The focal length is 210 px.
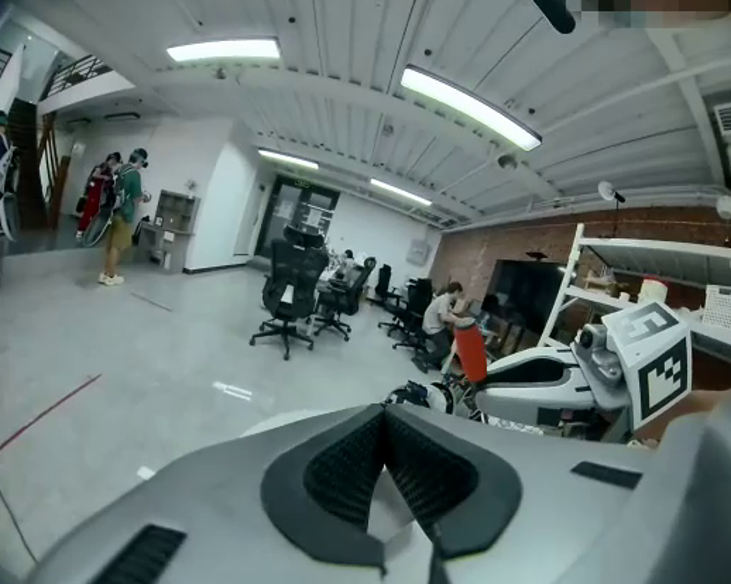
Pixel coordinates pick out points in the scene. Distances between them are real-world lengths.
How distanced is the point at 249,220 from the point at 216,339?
372.7 cm

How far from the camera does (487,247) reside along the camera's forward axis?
3.446 m

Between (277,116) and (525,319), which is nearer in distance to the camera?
(525,319)

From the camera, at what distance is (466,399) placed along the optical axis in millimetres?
1627

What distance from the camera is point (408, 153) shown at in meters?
2.888

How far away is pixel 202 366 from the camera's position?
1353 mm

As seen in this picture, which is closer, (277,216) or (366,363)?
(366,363)

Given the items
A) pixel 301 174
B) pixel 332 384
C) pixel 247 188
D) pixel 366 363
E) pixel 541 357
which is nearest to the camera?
pixel 541 357

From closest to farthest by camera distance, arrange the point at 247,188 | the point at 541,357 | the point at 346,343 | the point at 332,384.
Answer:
the point at 541,357
the point at 332,384
the point at 346,343
the point at 247,188

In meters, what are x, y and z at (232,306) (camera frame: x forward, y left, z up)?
(2.530, 1.728, -0.178)

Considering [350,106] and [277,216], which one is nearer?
[350,106]

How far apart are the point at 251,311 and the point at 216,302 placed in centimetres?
47.9

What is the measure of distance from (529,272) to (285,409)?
2.550 m

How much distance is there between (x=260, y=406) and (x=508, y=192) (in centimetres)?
402.7

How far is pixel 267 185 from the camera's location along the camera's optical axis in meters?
4.685

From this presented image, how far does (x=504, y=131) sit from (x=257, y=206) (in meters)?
5.068

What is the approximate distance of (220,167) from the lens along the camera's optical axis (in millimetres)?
2891

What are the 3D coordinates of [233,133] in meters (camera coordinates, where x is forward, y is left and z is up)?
(2.786, 2.191, 2.627)

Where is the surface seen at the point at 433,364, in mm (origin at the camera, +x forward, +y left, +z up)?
(2707, -926, -988)

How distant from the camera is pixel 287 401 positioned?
1.363 meters

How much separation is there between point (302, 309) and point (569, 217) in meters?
3.198

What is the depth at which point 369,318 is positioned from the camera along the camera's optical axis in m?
4.071

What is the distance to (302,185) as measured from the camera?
15.412 ft
